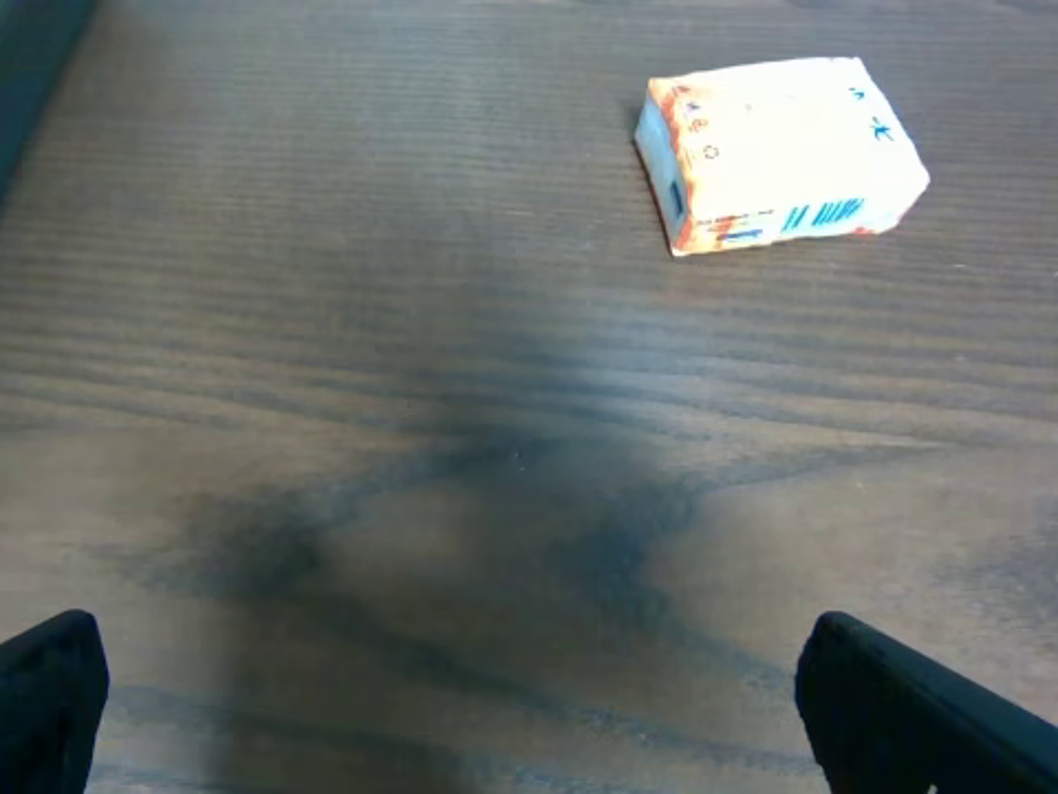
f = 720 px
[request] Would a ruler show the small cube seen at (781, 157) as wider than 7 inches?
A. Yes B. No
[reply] B
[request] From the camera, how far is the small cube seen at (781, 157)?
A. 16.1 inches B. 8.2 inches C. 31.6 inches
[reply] B
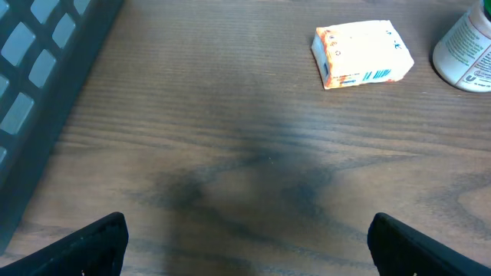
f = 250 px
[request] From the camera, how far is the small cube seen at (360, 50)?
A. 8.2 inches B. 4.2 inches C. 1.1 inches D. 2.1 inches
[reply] A
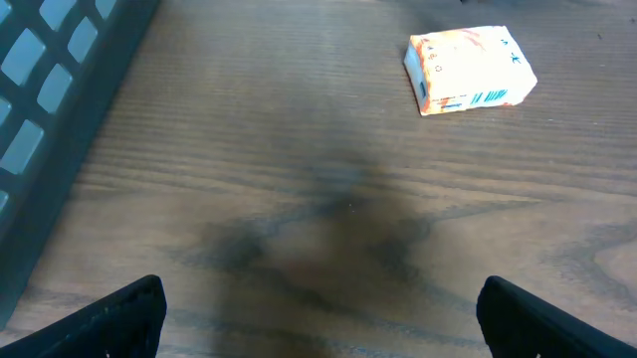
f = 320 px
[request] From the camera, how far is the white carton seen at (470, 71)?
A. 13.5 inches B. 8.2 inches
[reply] B
